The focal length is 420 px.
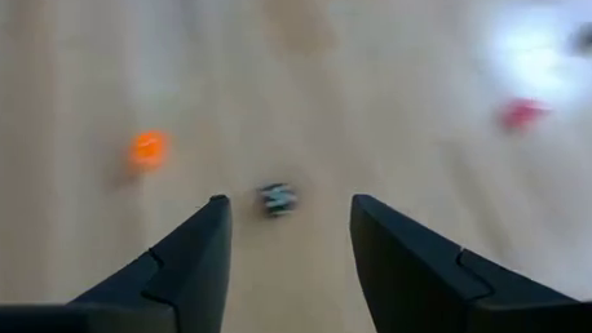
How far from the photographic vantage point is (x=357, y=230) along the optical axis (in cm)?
10.2

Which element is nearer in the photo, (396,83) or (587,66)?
(396,83)

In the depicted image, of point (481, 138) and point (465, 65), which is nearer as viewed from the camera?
point (481, 138)

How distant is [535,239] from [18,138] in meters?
0.289

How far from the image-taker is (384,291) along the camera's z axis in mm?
88

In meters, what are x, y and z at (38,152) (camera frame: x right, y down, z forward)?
(-0.135, -0.007, 0.209)

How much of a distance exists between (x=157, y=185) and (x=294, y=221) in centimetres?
7.4

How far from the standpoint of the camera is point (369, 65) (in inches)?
11.25

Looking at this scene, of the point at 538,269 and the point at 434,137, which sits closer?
the point at 538,269

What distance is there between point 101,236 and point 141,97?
8.4 centimetres

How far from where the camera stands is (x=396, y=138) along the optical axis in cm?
26.2

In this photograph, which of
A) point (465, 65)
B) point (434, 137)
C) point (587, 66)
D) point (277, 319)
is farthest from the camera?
point (587, 66)

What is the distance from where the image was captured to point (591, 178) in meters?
0.280

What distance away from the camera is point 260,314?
0.199 metres

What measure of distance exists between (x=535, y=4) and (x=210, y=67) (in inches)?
10.92

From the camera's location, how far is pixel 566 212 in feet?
0.864

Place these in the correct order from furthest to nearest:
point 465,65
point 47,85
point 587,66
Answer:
point 587,66
point 465,65
point 47,85

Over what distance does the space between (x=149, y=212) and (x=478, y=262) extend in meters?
0.171

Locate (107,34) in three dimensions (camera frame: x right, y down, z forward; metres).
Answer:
(-0.119, -0.084, 0.253)

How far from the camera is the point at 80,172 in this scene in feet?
0.690

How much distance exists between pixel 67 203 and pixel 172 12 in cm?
14.4

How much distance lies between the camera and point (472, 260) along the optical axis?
7.4 cm

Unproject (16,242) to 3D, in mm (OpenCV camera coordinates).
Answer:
(-132, 36, 188)
